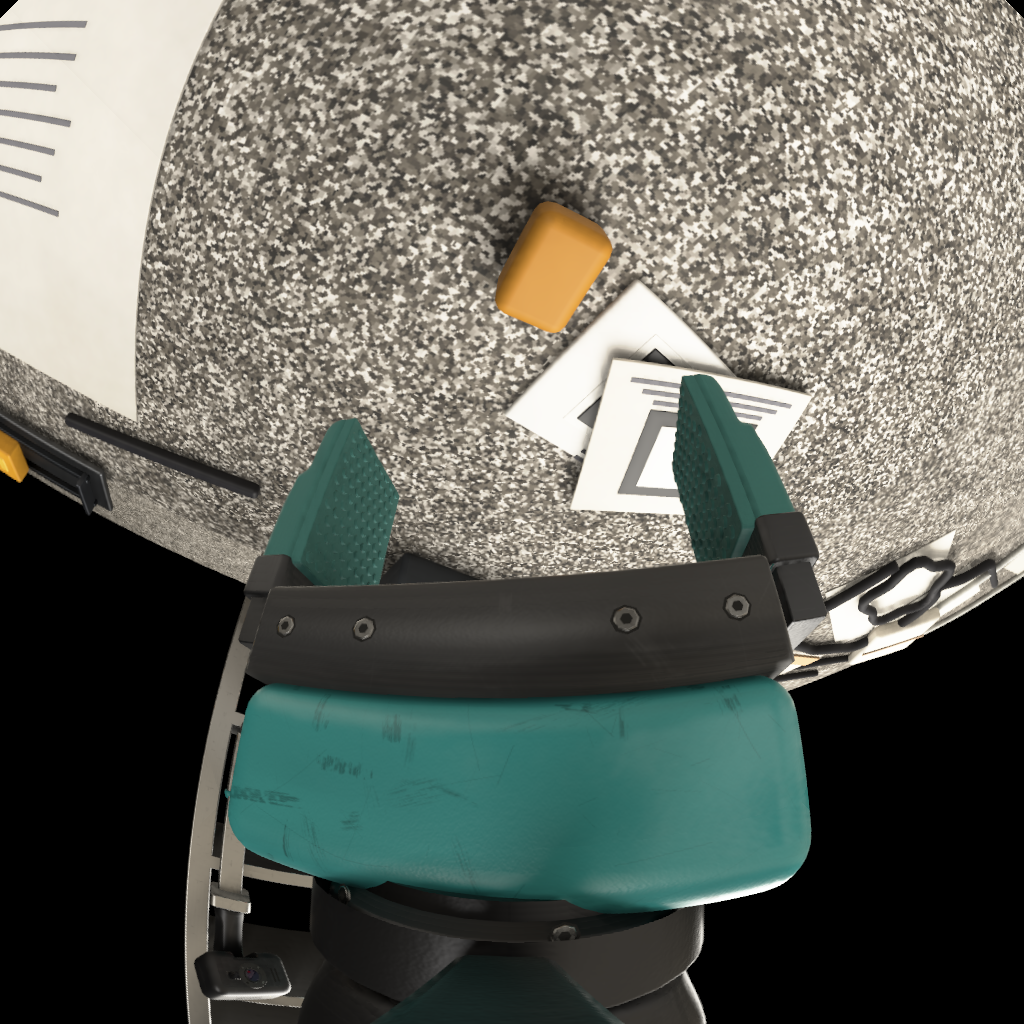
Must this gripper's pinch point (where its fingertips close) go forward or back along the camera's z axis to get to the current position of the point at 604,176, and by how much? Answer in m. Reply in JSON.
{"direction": "forward", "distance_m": 0.037}

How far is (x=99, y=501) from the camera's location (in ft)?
1.212

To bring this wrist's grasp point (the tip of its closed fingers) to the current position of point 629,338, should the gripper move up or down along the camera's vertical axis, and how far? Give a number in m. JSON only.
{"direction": "up", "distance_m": 0.083}

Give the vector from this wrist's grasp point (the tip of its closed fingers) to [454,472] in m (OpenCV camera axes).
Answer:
(-0.050, -0.010, 0.216)

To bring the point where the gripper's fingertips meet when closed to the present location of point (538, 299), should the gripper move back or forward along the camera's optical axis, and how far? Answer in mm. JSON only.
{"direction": "forward", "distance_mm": 60}

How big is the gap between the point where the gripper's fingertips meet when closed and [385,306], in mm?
164

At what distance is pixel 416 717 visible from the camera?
0.188 ft

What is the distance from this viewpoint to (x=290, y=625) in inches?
2.80

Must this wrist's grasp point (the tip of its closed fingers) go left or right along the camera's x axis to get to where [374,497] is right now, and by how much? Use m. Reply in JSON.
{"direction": "left", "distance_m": 0.047}

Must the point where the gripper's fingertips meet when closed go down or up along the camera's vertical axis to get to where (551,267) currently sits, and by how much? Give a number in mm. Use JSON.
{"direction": "up", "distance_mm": 91}

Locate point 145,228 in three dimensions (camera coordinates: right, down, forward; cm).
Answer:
(-23.7, -18.3, 16.0)

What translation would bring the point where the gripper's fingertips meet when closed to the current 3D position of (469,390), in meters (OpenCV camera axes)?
(-0.032, -0.060, 0.152)

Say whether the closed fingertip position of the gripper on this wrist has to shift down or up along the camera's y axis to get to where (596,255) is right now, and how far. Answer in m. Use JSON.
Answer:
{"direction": "up", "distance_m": 0.095}

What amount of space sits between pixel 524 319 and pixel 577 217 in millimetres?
59

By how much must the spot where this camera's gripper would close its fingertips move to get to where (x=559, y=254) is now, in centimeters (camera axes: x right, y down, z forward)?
(1.9, -9.5, 4.1)

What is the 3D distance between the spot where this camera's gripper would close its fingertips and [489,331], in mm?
147

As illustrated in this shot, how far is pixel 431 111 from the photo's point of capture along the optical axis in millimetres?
141

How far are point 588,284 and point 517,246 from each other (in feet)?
0.132

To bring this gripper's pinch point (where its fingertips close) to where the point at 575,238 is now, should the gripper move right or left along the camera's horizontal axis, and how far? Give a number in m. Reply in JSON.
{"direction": "right", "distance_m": 0.025}
